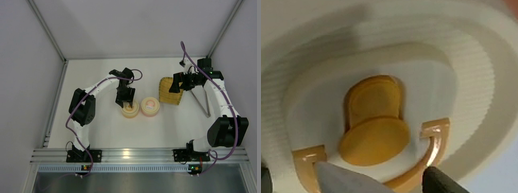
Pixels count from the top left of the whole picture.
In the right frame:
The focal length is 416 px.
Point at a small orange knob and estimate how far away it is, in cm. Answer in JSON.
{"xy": [374, 125], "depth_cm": 12.6}
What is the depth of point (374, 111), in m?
0.12
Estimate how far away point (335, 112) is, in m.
0.12
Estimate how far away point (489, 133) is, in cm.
15.5
